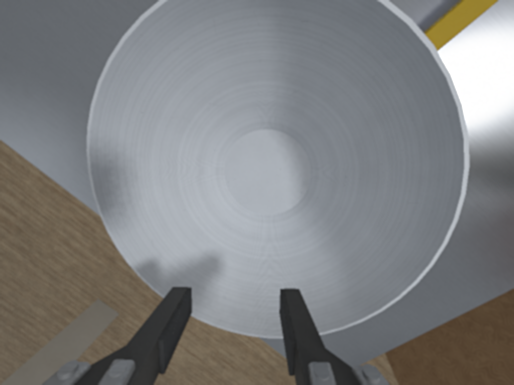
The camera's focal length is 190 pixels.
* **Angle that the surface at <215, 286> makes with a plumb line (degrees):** 32 deg
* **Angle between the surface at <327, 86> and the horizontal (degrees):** 51 deg
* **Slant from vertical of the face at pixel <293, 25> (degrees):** 29 deg
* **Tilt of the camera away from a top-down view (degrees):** 20 deg
